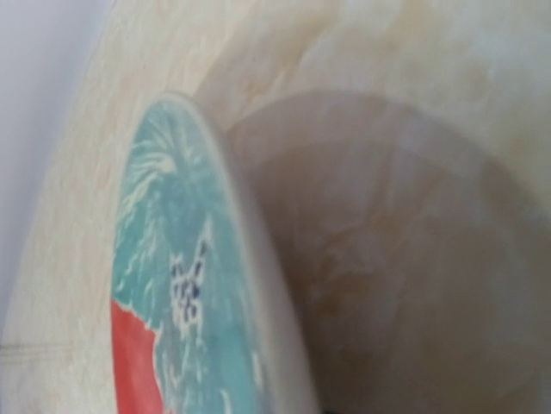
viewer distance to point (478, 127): 10 cm
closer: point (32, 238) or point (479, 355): Point (479, 355)
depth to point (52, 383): 42 cm
